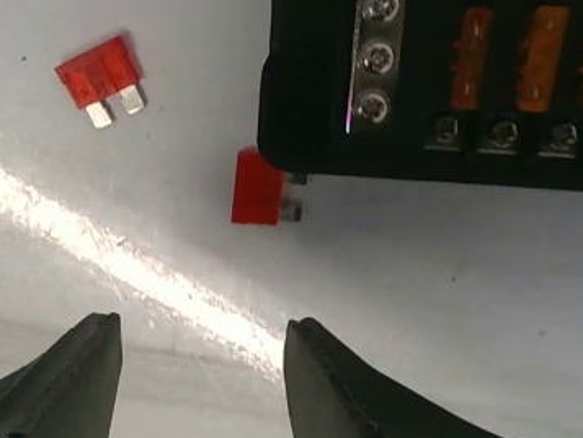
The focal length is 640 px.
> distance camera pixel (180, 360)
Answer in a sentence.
The camera sees pixel (180, 360) at a depth of 189 millimeters.
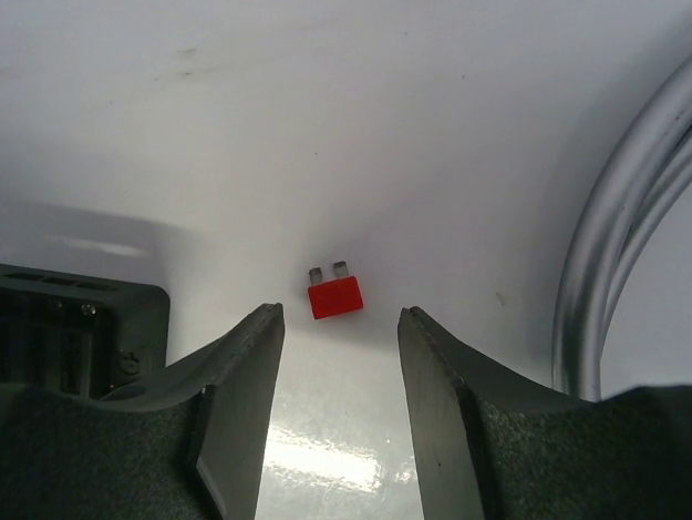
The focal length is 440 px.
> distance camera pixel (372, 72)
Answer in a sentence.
The camera sees pixel (372, 72) at a depth of 153 millimeters.
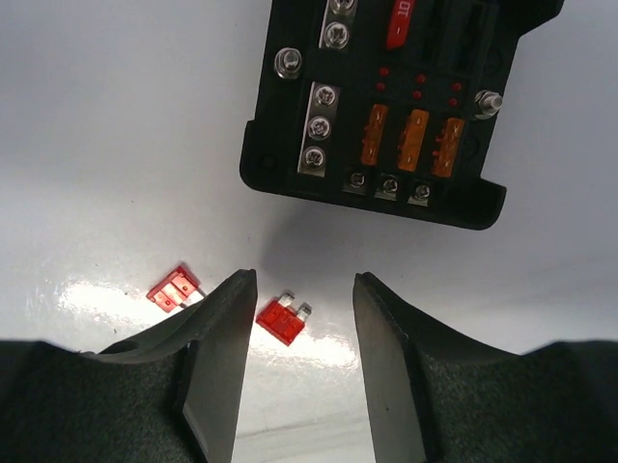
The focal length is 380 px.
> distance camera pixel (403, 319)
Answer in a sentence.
The camera sees pixel (403, 319) at a depth of 94 millimeters.
